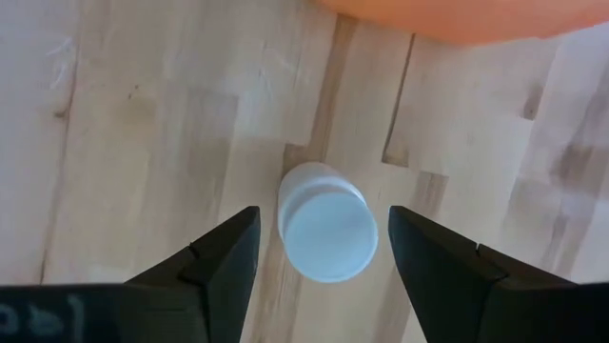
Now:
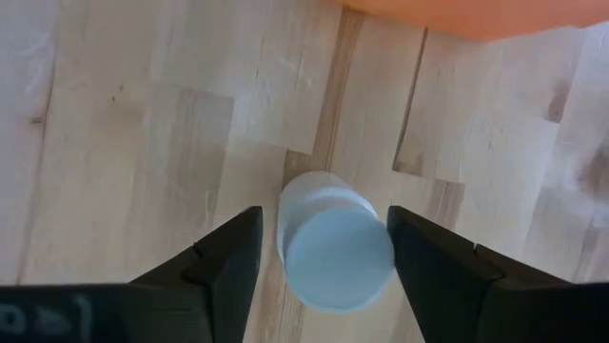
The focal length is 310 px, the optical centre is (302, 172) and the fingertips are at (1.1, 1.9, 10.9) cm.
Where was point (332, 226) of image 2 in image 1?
[325, 209]
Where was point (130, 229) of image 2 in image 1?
[144, 216]
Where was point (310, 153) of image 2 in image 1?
[307, 146]
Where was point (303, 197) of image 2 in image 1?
[300, 185]
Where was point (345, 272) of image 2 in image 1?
[336, 247]
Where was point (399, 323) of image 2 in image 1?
[388, 291]
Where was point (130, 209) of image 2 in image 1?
[144, 197]
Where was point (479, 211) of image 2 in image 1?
[460, 201]
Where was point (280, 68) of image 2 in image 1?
[280, 68]
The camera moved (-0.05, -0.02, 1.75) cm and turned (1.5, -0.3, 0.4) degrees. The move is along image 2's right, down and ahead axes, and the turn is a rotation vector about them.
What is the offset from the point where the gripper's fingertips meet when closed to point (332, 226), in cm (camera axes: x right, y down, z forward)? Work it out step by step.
In image 1: (325, 209)
Lens distortion: small
Without the rotation = (325, 209) rotated by (-1.5, 0.3, -0.4) degrees = (327, 217)
Parallax in y = 217 - 226 = -9 px, too small to triangulate
Depth by eye ≈ 9.3 cm
Right of the camera = (x - centre x) * depth / focal length = (332 - 302) * 9.3 / 310 = 0.9 cm
Down from the camera = (y - centre y) * depth / focal length = (226 - 172) * 9.3 / 310 = 1.6 cm
From the fingertips = (right, down, depth) - fingertips = (0.9, 1.6, 9.3) - (1.1, 1.9, 10.9) = (-0.2, -0.3, -1.6) cm
Between the fingers? yes
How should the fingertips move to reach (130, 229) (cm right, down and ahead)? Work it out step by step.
In image 1: (144, 216)
Lens distortion: small
Without the rotation = (144, 216) rotated by (-1.5, 0.3, -0.4) degrees = (146, 225)
Parallax in x = 146 - 130 = 16 px
Pixels from centre = 146 - 302 = -156 px
Depth = (focal length * move right - pixels from centre * move ahead) / parallax = (310 * (-0.05) - (-156) * 1.75) / 16 = (-15.5 - (-273)) / 16 = 257.5 / 16 = 16.1 cm
Right of the camera = (x - centre x) * depth / focal length = (130 - 302) * 16.1 / 310 = -8.9 cm
Down from the camera = (y - centre y) * depth / focal length = (229 - 172) * 16.1 / 310 = 3.0 cm
From the fingertips = (right, down, depth) - fingertips = (-8.9, 3.0, 16.1) - (1.1, 1.9, 10.9) = (-10.0, 1.1, 5.2) cm
Between the fingers? no
